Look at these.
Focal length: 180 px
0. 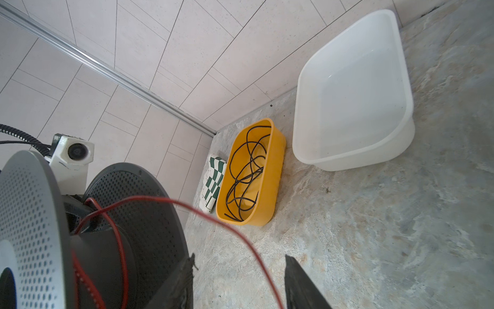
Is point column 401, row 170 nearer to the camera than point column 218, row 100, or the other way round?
point column 401, row 170

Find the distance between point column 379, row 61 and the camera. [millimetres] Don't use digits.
three hundred forty-three millimetres

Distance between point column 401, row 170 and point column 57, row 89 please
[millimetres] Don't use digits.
nine hundred sixty millimetres

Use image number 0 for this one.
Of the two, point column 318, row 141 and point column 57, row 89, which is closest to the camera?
point column 318, row 141

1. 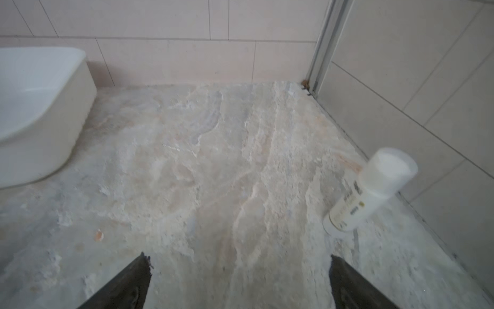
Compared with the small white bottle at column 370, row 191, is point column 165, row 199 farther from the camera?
yes

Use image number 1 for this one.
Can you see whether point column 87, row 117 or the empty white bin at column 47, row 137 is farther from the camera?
point column 87, row 117

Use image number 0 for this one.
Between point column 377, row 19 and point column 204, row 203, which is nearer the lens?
point column 377, row 19

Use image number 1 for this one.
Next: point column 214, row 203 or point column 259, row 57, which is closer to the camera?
point column 214, row 203

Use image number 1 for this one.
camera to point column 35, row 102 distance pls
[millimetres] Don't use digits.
two hundred eighty-six millimetres

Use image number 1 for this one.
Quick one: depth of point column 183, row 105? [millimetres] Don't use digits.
three hundred thirty-two millimetres

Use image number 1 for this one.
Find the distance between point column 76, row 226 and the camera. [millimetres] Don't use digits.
one hundred sixty-five millimetres

